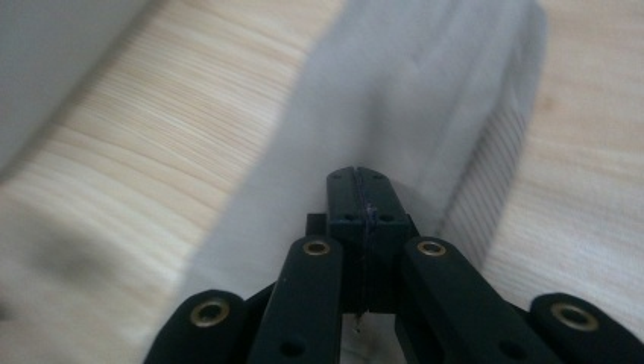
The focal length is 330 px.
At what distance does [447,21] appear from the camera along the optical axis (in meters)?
0.165

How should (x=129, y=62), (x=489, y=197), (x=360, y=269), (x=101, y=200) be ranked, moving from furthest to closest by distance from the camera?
(x=129, y=62) → (x=101, y=200) → (x=489, y=197) → (x=360, y=269)

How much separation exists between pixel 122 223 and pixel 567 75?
0.688 feet

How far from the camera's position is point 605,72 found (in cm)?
14.2

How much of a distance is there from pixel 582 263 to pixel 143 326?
0.164m

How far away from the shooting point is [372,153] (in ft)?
0.436

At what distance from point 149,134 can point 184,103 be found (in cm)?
2.3

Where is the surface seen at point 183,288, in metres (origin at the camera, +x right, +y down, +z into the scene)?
(-0.056, 0.043, 0.133)

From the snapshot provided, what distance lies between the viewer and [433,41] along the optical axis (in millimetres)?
160

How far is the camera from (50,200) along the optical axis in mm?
160

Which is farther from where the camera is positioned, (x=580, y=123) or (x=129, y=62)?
(x=129, y=62)

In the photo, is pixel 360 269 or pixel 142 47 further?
pixel 142 47

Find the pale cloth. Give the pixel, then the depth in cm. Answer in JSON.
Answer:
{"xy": [410, 97], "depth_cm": 14.3}

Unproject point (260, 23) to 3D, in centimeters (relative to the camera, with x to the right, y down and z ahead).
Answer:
(-3.5, -9.1, 18.9)

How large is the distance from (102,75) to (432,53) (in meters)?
0.184

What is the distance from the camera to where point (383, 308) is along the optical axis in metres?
0.082

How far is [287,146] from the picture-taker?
15.2 cm

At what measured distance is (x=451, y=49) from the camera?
157 millimetres
